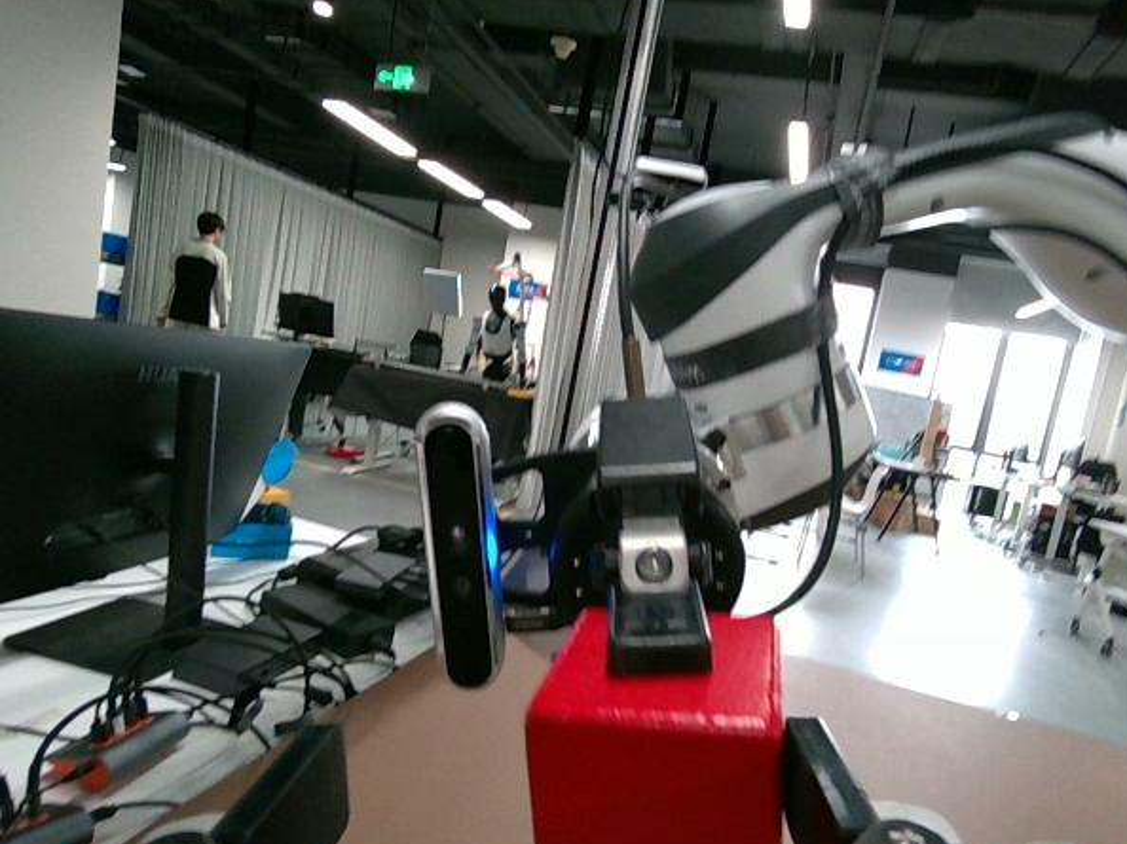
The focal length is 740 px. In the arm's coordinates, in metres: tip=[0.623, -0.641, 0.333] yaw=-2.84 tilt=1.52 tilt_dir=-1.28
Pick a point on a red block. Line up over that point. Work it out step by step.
Red block: at (655, 770)
Spot straight below the gripper: (567, 734)
Gap right in the image ≈ 0.018 m
Gap up in the image ≈ -0.015 m
Image right, in the arm's axes = (cos(yaw), sin(yaw)) = (cos(-2.84), sin(-2.84)) = (-0.955, -0.297)
Image up, in the arm's axes = (-sin(yaw), cos(yaw)) = (0.297, -0.955)
Move = gap right × image right + gap up × image up = 0.018 × (-0.955, -0.297) + (-0.015) × (0.297, -0.955) = (-0.022, 0.009) m
New position = tip + move = (0.623, -0.641) + (-0.022, 0.009) = (0.601, -0.632) m
Length of the move = √((-0.022)² + 0.009²) = 0.024 m
Lined up before moving (within 0.02 m)? 0.024 ≥ 0.02, so no
